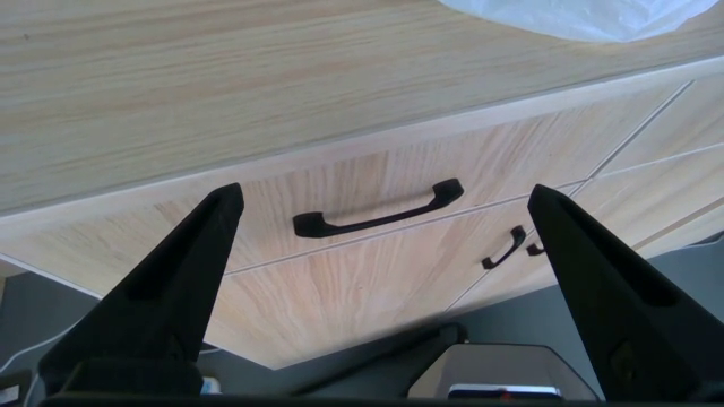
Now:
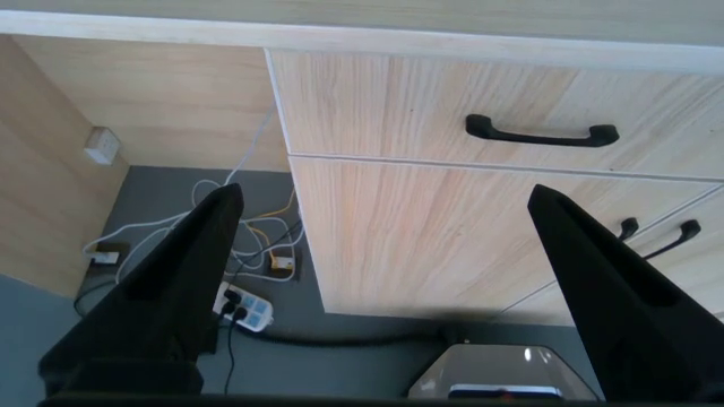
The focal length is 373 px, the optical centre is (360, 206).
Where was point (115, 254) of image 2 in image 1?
[15, 389]
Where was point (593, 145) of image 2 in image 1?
[440, 206]
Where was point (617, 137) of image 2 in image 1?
[460, 189]
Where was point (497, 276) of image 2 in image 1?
[421, 296]
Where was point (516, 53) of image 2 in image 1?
[303, 163]
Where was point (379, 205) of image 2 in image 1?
[257, 298]
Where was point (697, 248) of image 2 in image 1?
hidden
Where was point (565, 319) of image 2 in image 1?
[505, 295]
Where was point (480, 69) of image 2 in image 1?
[273, 183]
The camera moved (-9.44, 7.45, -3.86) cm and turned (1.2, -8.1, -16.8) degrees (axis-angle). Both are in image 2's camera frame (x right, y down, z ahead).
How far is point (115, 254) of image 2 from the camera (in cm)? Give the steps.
Match in image 1: (15, 389)
Lens distortion: small
Corrected for the turn = (15, 389) rotated by (-1.2, 8.1, 16.8) degrees = (66, 288)
Shift in x = 66 - 115 = -49 px
Pixels from centre = 66 - 360 = -294 px
Depth = (focal length * move right - pixels from centre * move ahead) / shift = (373 * (-9.44) - (-294) * (-3.86)) / (-49) = (-3521.12 - 1134.84) / (-49) = -4655.96 / (-49) = 95.0 cm
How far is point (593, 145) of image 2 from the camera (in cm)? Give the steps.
Match in image 1: (440, 206)
Lens distortion: small
Corrected for the turn = (440, 206) rotated by (-1.2, 8.1, 16.8) degrees = (492, 246)
Shift in x = 492 - 593 = -101 px
Pixels from centre = 492 - 360 = 132 px
Depth = (focal length * move right - pixels from centre * move ahead) / shift = (373 * (-9.44) - 132 * (-3.86)) / (-101) = (-3521.12 - (-509.52)) / (-101) = -3011.6 / (-101) = 29.8 cm
